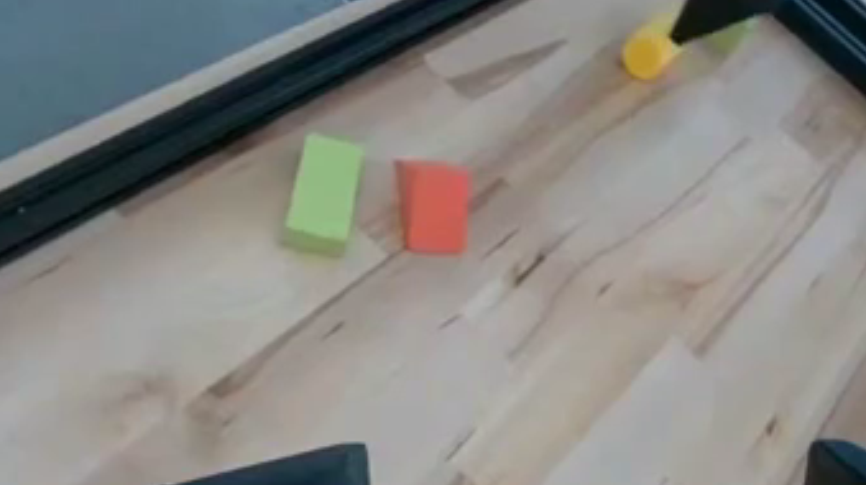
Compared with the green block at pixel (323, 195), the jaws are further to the right in the image.
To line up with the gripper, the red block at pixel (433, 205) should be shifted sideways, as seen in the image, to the right.
